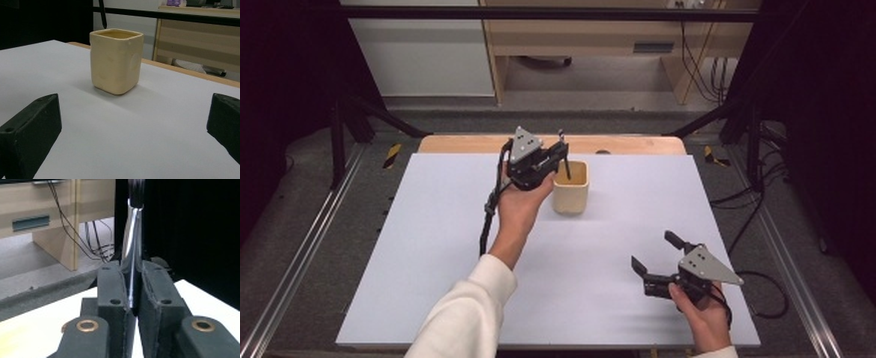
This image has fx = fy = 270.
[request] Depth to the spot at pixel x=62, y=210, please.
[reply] 1.51 meters.
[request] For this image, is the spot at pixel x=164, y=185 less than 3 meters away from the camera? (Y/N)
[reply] Y.
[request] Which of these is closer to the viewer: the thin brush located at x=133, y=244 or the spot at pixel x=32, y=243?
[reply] It's the thin brush located at x=133, y=244.
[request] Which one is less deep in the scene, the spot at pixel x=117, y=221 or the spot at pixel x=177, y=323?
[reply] Pretty sure it's the spot at pixel x=177, y=323.
